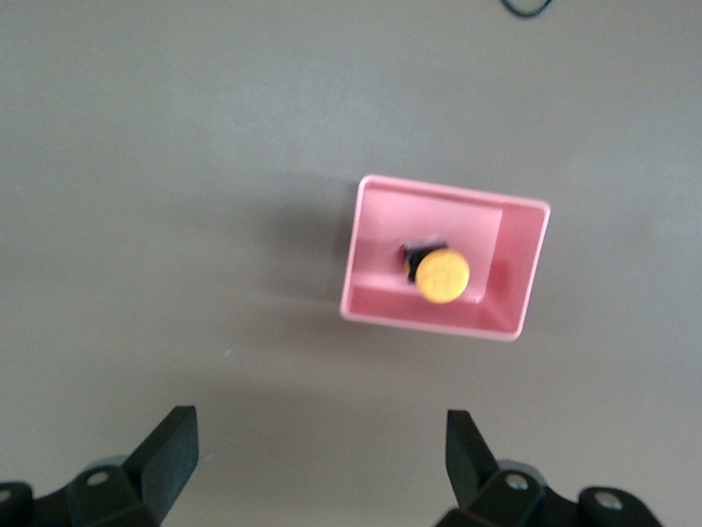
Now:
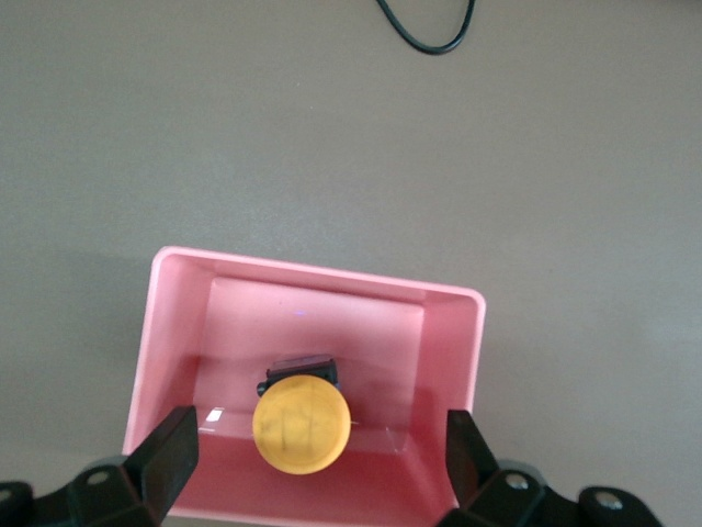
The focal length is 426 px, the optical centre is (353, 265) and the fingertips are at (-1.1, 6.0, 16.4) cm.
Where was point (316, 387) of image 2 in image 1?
[453, 256]
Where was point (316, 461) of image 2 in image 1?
[449, 296]
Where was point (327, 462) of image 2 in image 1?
[454, 297]
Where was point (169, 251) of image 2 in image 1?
[368, 179]
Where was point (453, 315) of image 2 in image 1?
[526, 218]
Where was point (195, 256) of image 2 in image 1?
[376, 180]
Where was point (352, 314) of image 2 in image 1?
[455, 213]
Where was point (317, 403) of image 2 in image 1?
[453, 264]
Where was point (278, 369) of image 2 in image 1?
[412, 247]
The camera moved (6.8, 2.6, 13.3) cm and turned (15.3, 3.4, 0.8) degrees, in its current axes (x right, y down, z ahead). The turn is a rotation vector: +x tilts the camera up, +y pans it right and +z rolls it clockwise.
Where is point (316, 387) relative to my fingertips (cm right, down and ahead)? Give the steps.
Match in image 1: (453, 256)
Lens distortion: small
With the camera's turn undone = (453, 256) rotated by (-15.3, -3.4, -0.8) degrees = (430, 370)
Shift in x = 430 - 316 = 114 px
Pixels from centre = 430 - 353 = 77 px
Depth = (focal length * move right - pixels from centre * move ahead) / shift = (426 * 6.8 - 77 * 13.3) / 114 = (2896.8 - 1024.1) / 114 = 1872.7 / 114 = 16.4 cm
Right of the camera = (x - centre x) * depth / focal length = (316 - 353) * 16.4 / 426 = -1.4 cm
Down from the camera = (y - centre y) * depth / focal length = (387 - 265) * 16.4 / 426 = 4.7 cm
From the fingertips = (right, down, depth) - fingertips = (-1.4, 4.7, 16.4) - (-1.1, 6.0, 16.4) = (-0.3, -1.3, 0.0) cm
Between the fingers? maybe
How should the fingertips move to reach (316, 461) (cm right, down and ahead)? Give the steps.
Match in image 1: (449, 296)
Lens distortion: small
With the camera's turn undone = (449, 296) rotated by (-15.3, -3.4, -0.8) degrees = (429, 413)
Shift in x = 429 - 316 = 113 px
Pixels from centre = 429 - 353 = 76 px
Depth = (focal length * move right - pixels from centre * move ahead) / shift = (426 * 6.8 - 76 * 13.3) / 113 = (2896.8 - 1010.8) / 113 = 1886 / 113 = 16.7 cm
Right of the camera = (x - centre x) * depth / focal length = (316 - 353) * 16.7 / 426 = -1.5 cm
Down from the camera = (y - centre y) * depth / focal length = (461 - 265) * 16.7 / 426 = 7.7 cm
From the fingertips = (right, down, depth) - fingertips = (-1.5, 7.7, 16.7) - (-1.1, 6.0, 16.4) = (-0.4, 1.7, 0.3) cm
Between the fingers? no
